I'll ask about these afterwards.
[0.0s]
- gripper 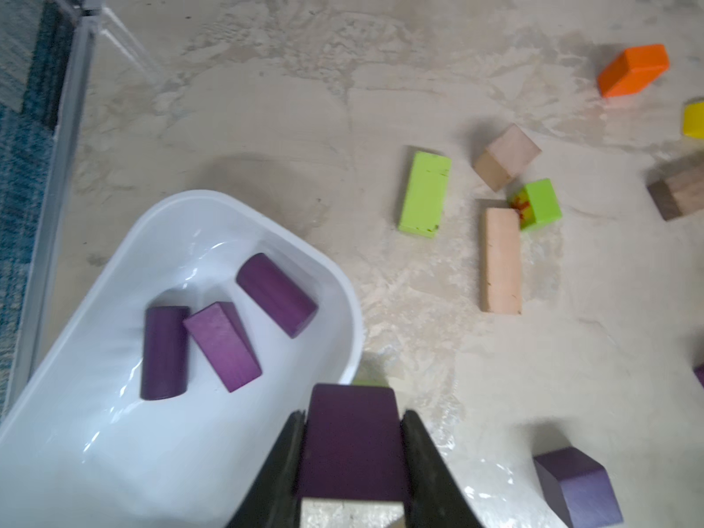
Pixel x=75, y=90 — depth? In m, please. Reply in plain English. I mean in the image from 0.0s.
The distance between the lens and pixel x=75, y=90 is 0.299 metres.
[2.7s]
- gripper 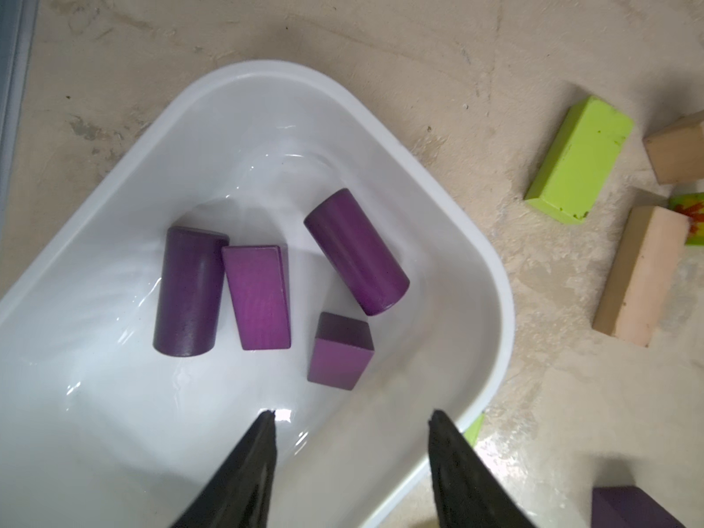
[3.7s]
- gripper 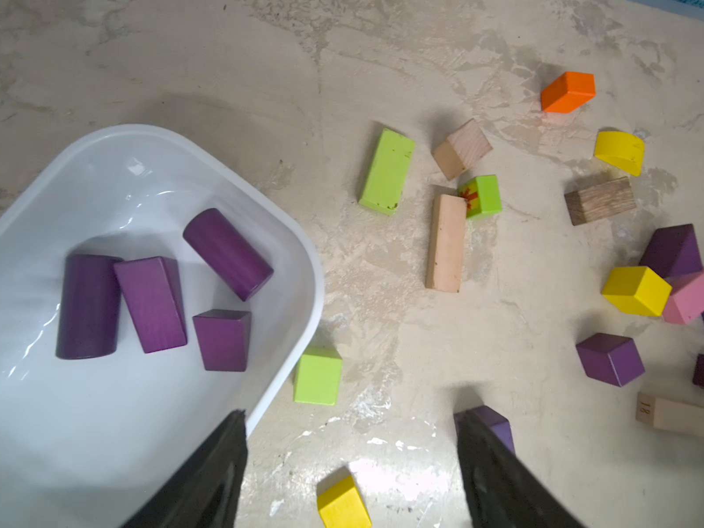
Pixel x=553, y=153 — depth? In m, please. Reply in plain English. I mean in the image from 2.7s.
The range from the camera to pixel x=553, y=153 is 0.169 metres.
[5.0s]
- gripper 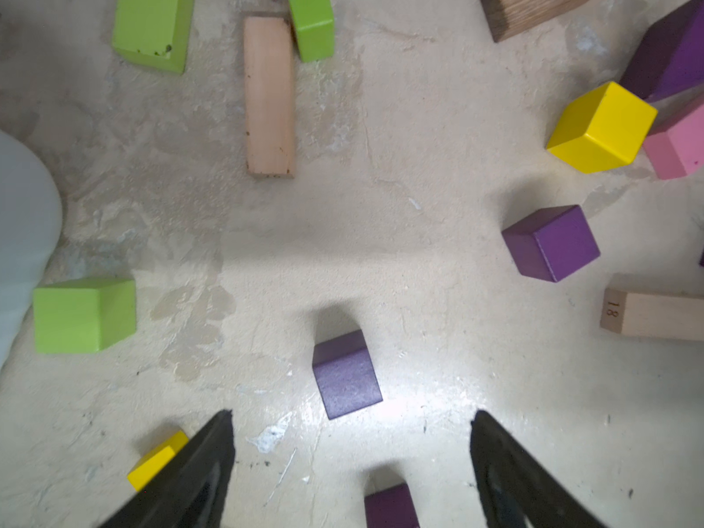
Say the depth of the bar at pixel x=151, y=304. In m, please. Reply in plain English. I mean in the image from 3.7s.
Looking through the camera, the bar at pixel x=151, y=304 is about 0.197 metres away.
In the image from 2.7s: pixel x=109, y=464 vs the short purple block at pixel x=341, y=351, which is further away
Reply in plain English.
In terms of distance to the camera, between pixel x=109, y=464 and the short purple block at pixel x=341, y=351 the larger belongs to pixel x=109, y=464.
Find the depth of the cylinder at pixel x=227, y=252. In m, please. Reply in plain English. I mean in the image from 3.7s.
Along the camera's viewing axis, the cylinder at pixel x=227, y=252 is 0.194 metres out.
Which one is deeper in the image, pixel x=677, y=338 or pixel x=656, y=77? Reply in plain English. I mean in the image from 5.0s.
In terms of distance to the camera, between pixel x=656, y=77 and pixel x=677, y=338 the larger belongs to pixel x=677, y=338.
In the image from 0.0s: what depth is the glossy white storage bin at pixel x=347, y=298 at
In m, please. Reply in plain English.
Seen from the camera, the glossy white storage bin at pixel x=347, y=298 lies at a depth of 0.171 metres.
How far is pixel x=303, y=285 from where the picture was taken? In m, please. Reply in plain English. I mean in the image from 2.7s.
As far as I can tell, pixel x=303, y=285 is 0.177 metres from the camera.
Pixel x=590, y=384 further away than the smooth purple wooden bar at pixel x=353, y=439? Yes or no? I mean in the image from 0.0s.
Yes
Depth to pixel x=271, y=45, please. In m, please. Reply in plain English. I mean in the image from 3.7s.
Relative to the camera, pixel x=271, y=45 sits at a depth of 0.243 metres.
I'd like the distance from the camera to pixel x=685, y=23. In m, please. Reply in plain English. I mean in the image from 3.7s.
The depth of pixel x=685, y=23 is 0.320 metres.
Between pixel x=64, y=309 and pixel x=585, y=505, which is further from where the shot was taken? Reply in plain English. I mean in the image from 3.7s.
Comparing how far pixel x=585, y=505 and pixel x=64, y=309 are from the camera, the farther is pixel x=585, y=505.
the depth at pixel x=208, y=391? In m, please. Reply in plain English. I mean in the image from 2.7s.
Pixel x=208, y=391 appears at a camera distance of 0.182 metres.
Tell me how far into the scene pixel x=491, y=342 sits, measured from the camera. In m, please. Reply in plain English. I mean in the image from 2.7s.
The estimated depth of pixel x=491, y=342 from the camera is 0.121 metres.
